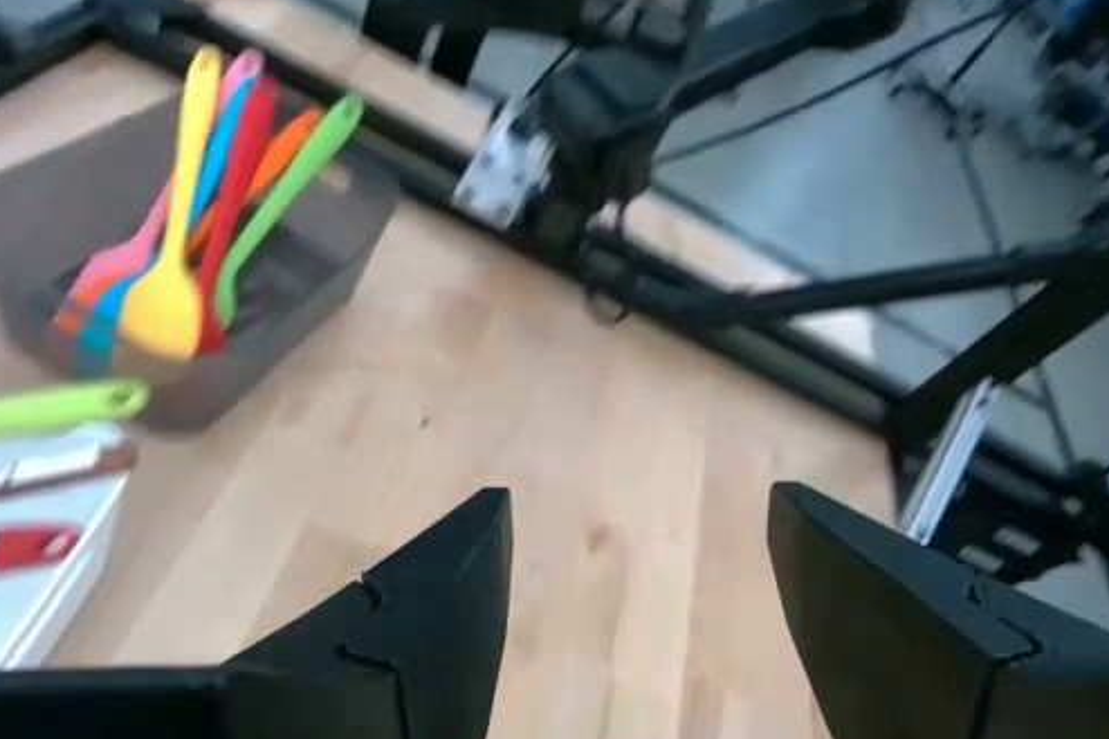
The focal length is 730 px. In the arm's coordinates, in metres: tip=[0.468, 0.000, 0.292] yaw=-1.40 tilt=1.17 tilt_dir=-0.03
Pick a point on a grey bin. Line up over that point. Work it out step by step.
Grey bin: at (57, 196)
Spot straight below the gripper: below the image
Offset right in the image ~ -0.203 m
Offset up in the image ~ 0.265 m
Image right, in the arm's axes = (cos(yaw), sin(yaw)) = (cos(-1.40), sin(-1.40)) = (0.170, -0.985)
Image up, in the arm's axes = (-sin(yaw), cos(yaw)) = (0.985, 0.170)
Move = offset right * image right + offset up * image up = -0.203 * (0.170, -0.985) + 0.265 * (0.985, 0.170) = (0.227, 0.245) m
New position = tip + move = (0.468, 0.000) + (0.227, 0.245) = (0.695, 0.245) m
Length of the move = sqrt(0.227**2 + 0.245**2) = 0.334 m
Lined up before the move (within 0.02 m)? 0.334 >= 0.02, so no
